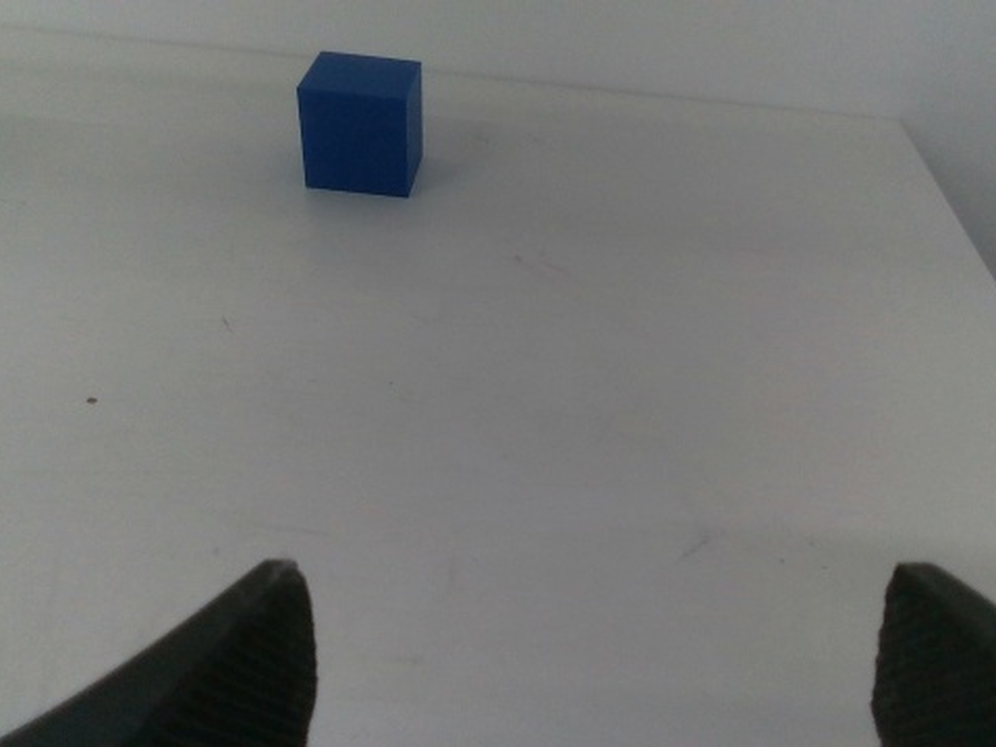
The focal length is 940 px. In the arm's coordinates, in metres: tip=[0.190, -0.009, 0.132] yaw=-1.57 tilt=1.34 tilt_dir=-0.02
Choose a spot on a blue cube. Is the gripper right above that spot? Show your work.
Blue cube: at (360, 92)
Going straight down, the gripper lands: below the picture
Offset right in the picture: about -0.094 m
Offset up in the picture: about 0.358 m
Picture right, in the arm's axes = (cos(yaw), sin(yaw)) = (cos(-1.57), sin(-1.57)) = (0.001, -1.000)
Picture up, in the arm's axes = (-sin(yaw), cos(yaw)) = (1.000, 0.001)
Move = offset right * picture right + offset up * picture up = -0.094 * (0.001, -1.000) + 0.358 * (1.000, 0.001) = (0.358, 0.094) m
Target = tip + move = (0.190, -0.009) + (0.358, 0.094) = (0.548, 0.085) m
Distance to move = sqrt(0.358^2 + 0.094^2) = 0.370 m
Lined up (within 0.02 m)? 0.370 >= 0.02, so no
